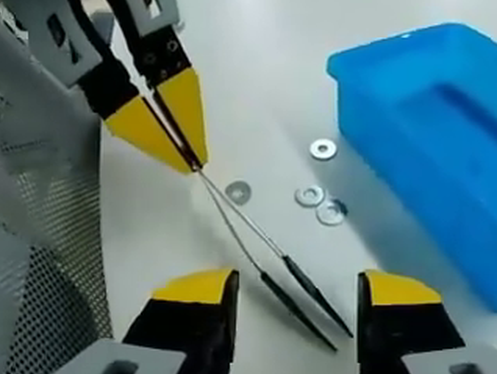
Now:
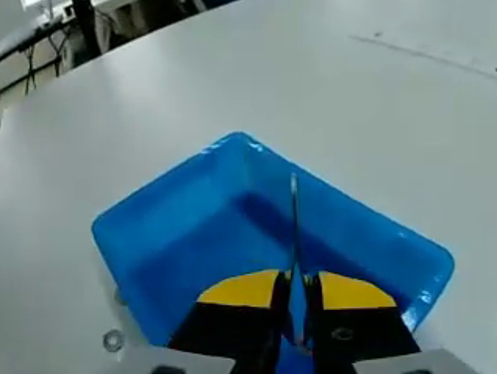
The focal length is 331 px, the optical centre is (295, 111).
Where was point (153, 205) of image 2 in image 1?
[381, 68]
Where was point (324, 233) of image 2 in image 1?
out of view
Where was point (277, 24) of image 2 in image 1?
out of view
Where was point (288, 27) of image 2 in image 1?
out of view
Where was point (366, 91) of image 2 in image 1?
out of view
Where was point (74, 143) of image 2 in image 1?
[225, 21]
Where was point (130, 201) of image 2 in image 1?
[364, 56]
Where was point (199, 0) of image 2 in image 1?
out of view
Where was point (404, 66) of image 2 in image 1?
out of view
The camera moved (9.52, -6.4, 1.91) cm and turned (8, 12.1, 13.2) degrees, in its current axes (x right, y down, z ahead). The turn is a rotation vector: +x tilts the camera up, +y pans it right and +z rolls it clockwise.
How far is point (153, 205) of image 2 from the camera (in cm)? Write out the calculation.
Match in image 1: (381, 68)
Lens distortion: too large to triangulate
Depth: about 18.9 cm
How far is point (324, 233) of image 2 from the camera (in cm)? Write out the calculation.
Match in image 1: out of view, so can't triangulate
Depth: about 18.4 cm
